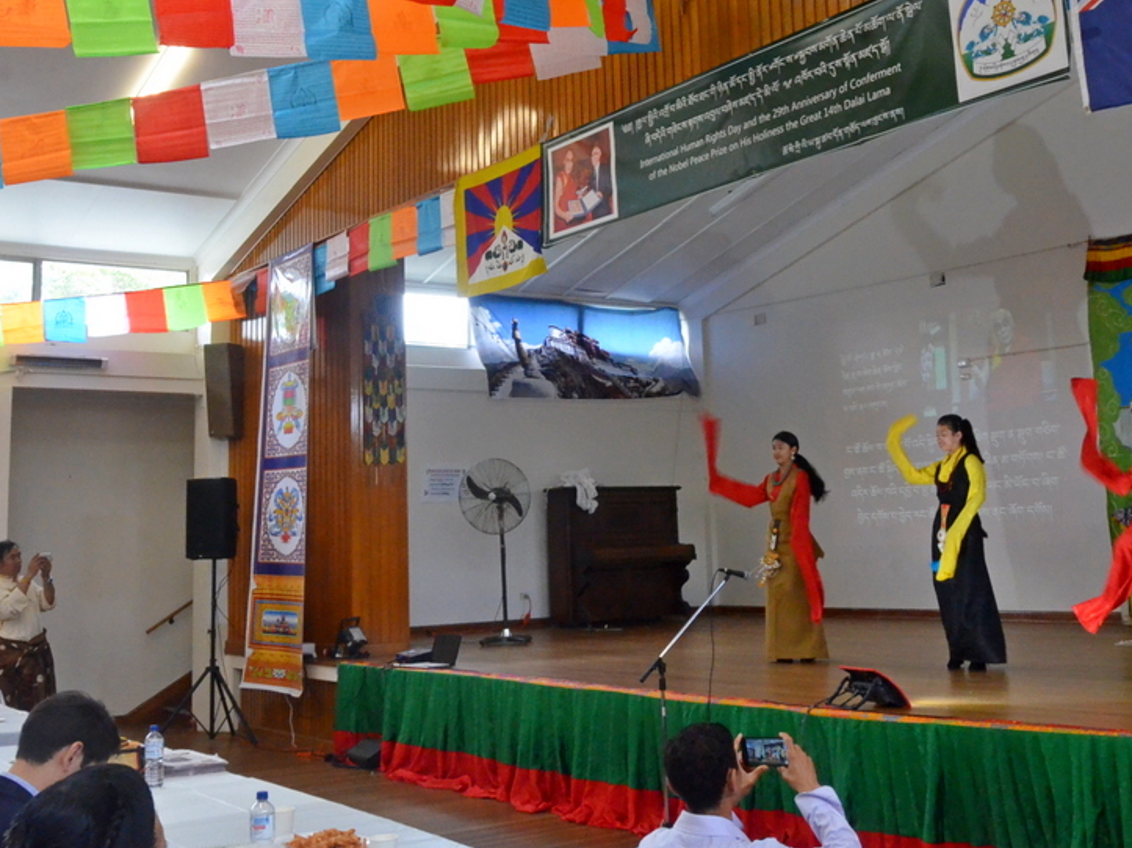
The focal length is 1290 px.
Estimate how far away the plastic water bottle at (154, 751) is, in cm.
428.5
